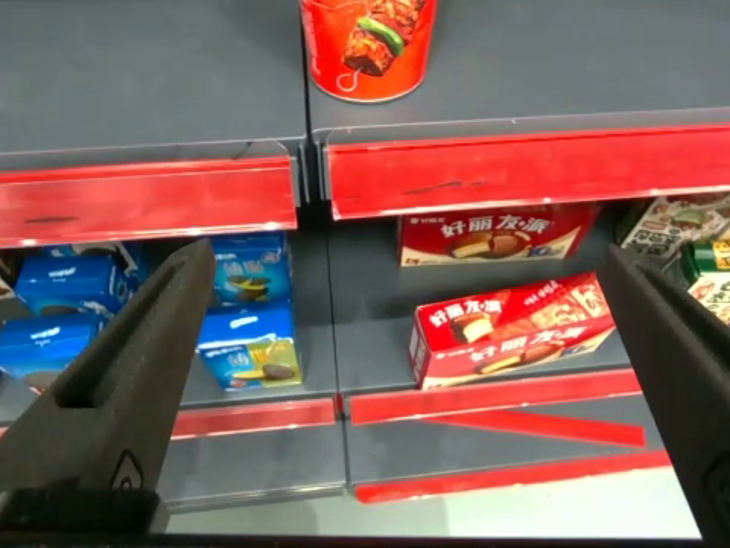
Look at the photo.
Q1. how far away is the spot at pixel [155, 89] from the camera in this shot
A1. 27.5 centimetres

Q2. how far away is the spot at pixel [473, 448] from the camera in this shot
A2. 90.2 centimetres

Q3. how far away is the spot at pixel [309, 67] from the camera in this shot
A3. 27.5 centimetres

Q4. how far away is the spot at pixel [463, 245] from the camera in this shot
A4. 68.7 centimetres

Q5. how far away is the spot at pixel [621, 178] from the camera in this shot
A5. 28.0 centimetres

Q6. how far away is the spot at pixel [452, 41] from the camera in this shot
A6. 29.5 centimetres

